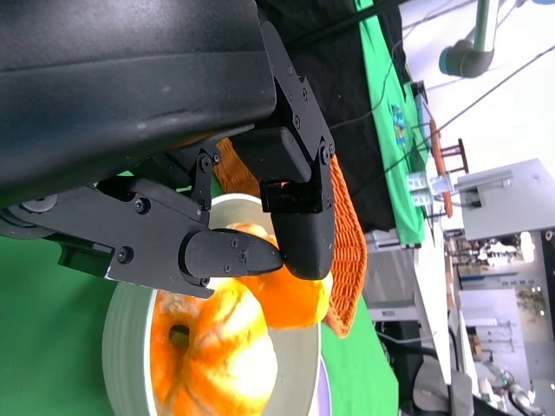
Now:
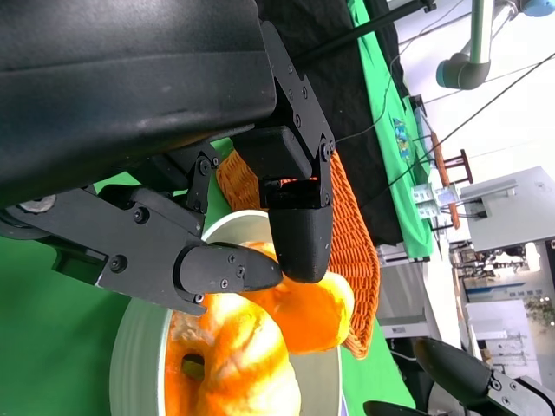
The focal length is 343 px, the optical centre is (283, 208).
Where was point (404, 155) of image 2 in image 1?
[401, 142]
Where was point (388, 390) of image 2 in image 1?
[372, 370]
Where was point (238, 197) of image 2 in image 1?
[229, 179]
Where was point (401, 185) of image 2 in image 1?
[396, 173]
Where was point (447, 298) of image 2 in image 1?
[438, 284]
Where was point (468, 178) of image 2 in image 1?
[464, 168]
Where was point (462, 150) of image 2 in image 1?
[460, 139]
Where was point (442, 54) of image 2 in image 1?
[446, 40]
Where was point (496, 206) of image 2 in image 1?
[491, 196]
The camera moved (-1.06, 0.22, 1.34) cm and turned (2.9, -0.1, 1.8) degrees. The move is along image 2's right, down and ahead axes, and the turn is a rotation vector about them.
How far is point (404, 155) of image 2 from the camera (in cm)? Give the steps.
Match in image 1: (401, 142)
Lens distortion: small
Without the rotation = (401, 142) rotated by (-2.9, 0.1, -1.8) degrees = (399, 156)
Disparity in x = 399 - 404 = -5 px, too small to triangulate
Depth by eye: about 97.6 cm
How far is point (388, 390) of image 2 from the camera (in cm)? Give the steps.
Match in image 1: (372, 370)
Lens distortion: small
Without the rotation = (372, 370) rotated by (-2.9, 0.1, -1.8) degrees = (380, 389)
Disparity in x = 380 - 388 = -8 px, too small to triangulate
Depth by eye: about 66.8 cm
